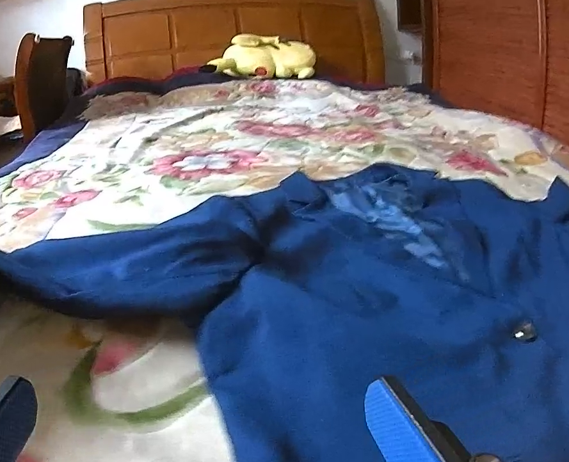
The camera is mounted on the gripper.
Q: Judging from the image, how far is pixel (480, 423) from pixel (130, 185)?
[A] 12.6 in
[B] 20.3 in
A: B
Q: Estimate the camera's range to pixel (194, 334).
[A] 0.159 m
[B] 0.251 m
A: B
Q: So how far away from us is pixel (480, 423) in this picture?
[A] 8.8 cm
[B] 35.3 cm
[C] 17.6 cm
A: C
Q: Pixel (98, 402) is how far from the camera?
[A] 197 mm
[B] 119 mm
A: A
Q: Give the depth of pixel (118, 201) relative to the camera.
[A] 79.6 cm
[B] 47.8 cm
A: B
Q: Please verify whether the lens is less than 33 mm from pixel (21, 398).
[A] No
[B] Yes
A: A
